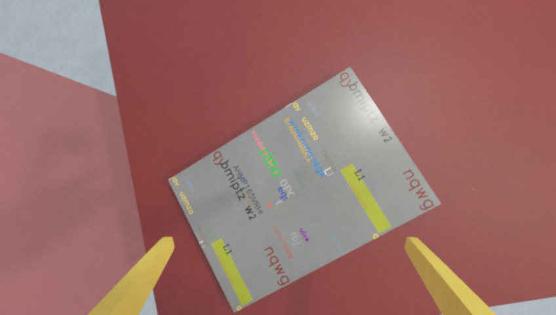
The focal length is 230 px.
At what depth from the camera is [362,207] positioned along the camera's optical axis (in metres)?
0.22

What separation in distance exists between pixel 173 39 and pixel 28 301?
0.52 meters

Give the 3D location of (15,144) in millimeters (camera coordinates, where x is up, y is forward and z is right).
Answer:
(26, 444, -505)

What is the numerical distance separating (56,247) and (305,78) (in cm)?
58.6

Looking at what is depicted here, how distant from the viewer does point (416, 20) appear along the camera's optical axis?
24.9cm

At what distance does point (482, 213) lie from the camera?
0.23m

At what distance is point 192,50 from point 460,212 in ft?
1.15

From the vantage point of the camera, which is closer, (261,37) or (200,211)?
(200,211)

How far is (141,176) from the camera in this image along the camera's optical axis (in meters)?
0.29

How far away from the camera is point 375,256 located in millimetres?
241

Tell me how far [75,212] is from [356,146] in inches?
24.42

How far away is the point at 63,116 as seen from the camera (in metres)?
0.55

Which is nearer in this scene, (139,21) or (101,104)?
(139,21)

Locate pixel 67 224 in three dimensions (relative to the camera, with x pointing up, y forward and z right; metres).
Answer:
(-0.143, 0.495, -0.453)

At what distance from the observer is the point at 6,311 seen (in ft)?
1.23

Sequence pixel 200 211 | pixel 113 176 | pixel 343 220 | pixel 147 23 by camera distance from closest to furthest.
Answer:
pixel 343 220 < pixel 200 211 < pixel 147 23 < pixel 113 176

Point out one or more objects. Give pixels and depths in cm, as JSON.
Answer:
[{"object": "book", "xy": [300, 190], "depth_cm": 23.5}]

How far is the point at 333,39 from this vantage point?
10.30 inches
